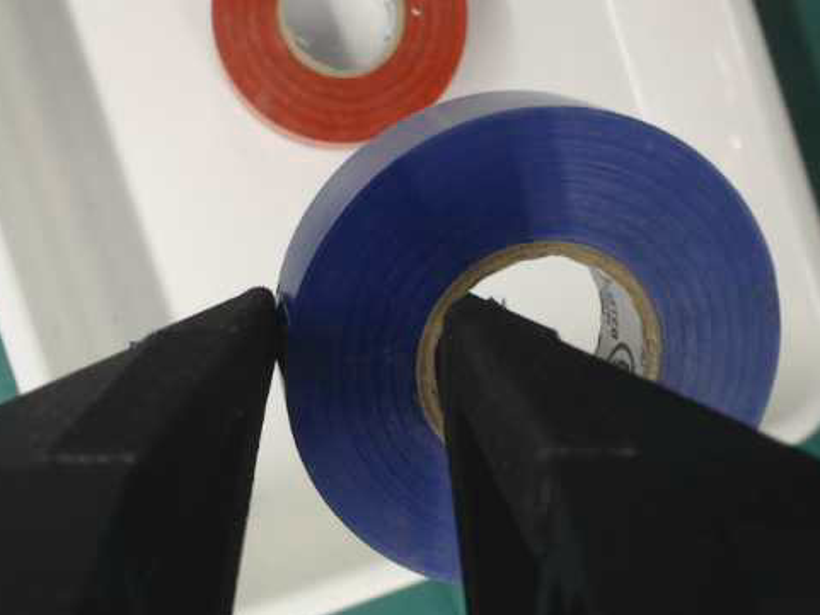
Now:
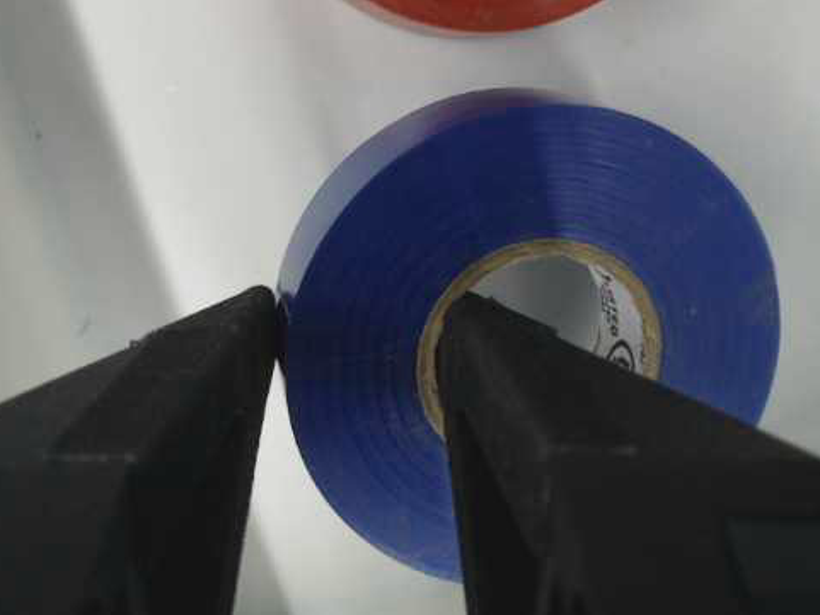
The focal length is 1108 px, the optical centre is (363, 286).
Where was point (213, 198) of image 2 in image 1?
[192, 244]
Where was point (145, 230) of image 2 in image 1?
[151, 263]
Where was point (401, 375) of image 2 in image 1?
moved
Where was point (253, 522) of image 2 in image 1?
hidden
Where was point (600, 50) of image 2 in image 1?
hidden
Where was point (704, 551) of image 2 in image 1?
on the gripper
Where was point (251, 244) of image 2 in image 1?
[215, 271]
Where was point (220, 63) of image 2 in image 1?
[197, 165]
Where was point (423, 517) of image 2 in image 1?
moved
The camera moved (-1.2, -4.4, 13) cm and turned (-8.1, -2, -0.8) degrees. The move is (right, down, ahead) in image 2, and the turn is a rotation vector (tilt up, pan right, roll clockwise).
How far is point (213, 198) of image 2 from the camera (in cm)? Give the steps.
In image 1: (192, 244)
Lens distortion: small
With the camera's turn undone = (192, 244) rotated by (8.1, 2, 0.8) degrees = (231, 84)
Disparity in y = 84 - 198 = -114 px
Pixels from centre = 84 - 286 = -202 px
Depth = (focal length × move down - pixels from centre × move ahead) / disparity = (1108 × (-4.4) - (-202) × 13) / (-114) = (-4875.2 - (-2626)) / (-114) = -2249.2 / (-114) = 19.7 cm
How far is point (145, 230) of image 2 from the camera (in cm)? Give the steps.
In image 1: (151, 263)
Lens distortion: small
With the camera's turn undone = (151, 263) rotated by (8.1, 2, 0.8) degrees = (190, 103)
Disparity in y = 103 - 230 = -127 px
Pixels from centre = 103 - 286 = -183 px
Depth = (focal length × move down - pixels from centre × move ahead) / disparity = (1108 × (-4.4) - (-183) × 13) / (-127) = (-4875.2 - (-2379)) / (-127) = -2496.2 / (-127) = 19.7 cm
